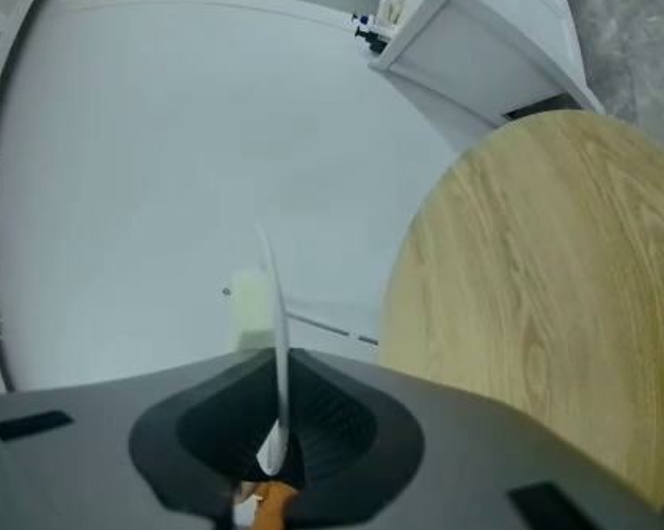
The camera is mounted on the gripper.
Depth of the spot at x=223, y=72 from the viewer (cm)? 63.9 centimeters.
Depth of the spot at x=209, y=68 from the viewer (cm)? 62.1 centimeters.
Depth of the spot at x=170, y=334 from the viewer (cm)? 86.4 centimeters.
